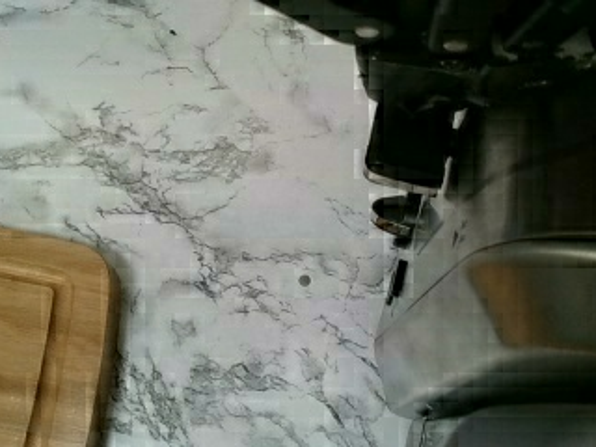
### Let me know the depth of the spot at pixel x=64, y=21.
14.0 inches

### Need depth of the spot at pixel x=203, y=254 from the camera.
11.8 inches

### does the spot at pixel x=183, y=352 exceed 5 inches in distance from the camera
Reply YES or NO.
YES

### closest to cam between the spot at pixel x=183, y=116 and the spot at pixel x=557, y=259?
The spot at pixel x=557, y=259

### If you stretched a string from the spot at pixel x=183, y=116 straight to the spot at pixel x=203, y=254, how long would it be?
3.3 inches

